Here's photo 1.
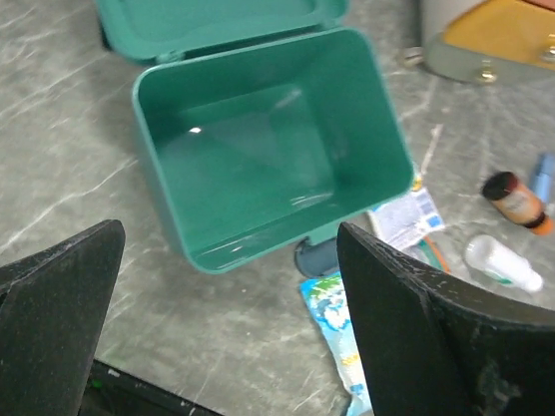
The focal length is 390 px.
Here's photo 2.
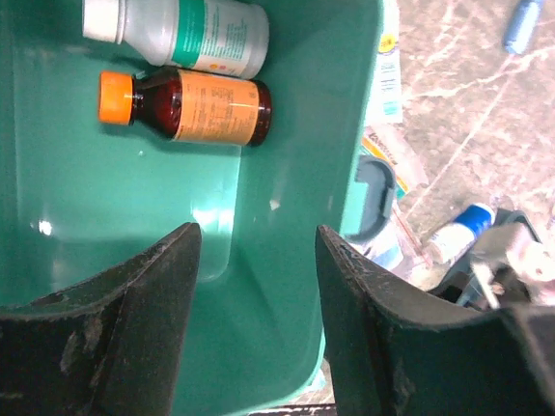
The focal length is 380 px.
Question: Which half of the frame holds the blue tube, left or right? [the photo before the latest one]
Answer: Right

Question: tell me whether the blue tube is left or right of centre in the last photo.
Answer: Right

